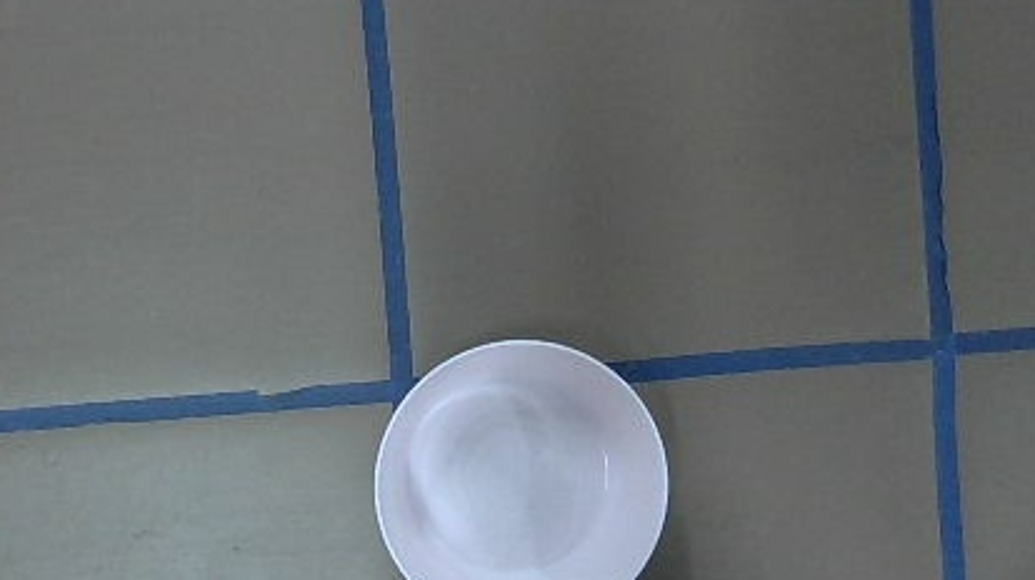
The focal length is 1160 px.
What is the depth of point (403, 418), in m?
0.482
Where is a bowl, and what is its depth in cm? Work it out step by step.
Location: (523, 481)
Edge pixels: (376, 487), (666, 487)
Size in pixels = 666 - 376 = 290 px
Physical size ≈ 12.0 cm
Depth = focal length * physical size / size in pixels = 1160 * 12.0 / 290 = 48.0 cm
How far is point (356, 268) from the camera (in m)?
0.514
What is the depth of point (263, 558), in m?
0.515
